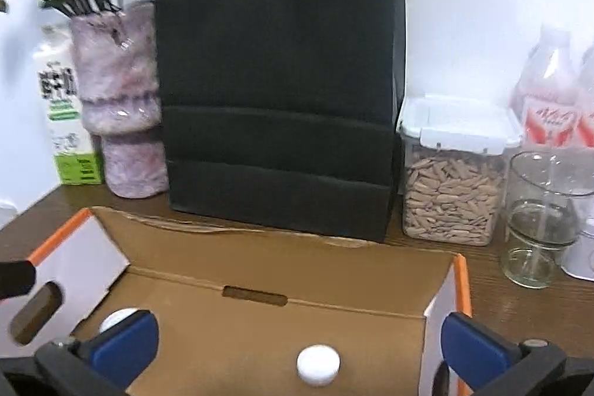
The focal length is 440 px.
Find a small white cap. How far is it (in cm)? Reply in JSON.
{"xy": [318, 363], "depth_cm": 30.2}
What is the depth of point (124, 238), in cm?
39.0
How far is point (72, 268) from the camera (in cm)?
34.7
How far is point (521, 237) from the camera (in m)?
0.372
